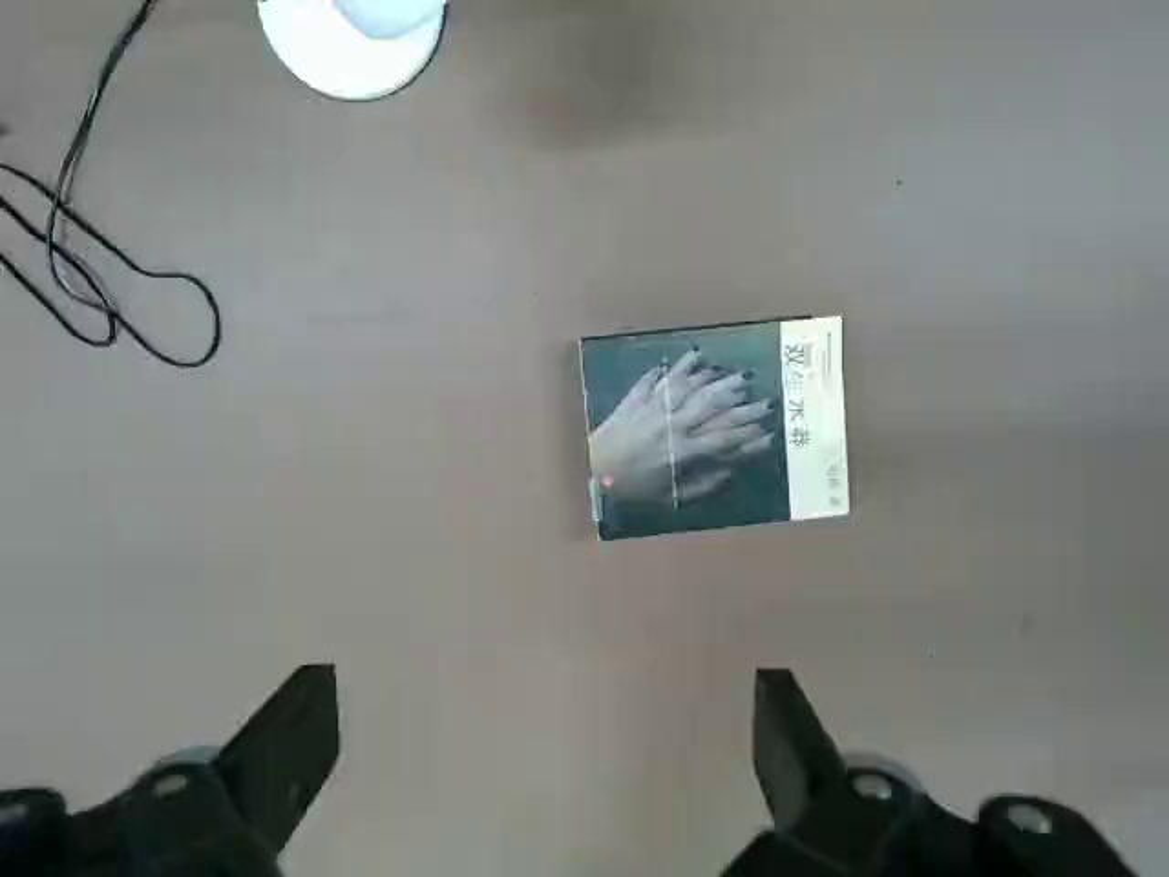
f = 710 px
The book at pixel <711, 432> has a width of 0.209m.
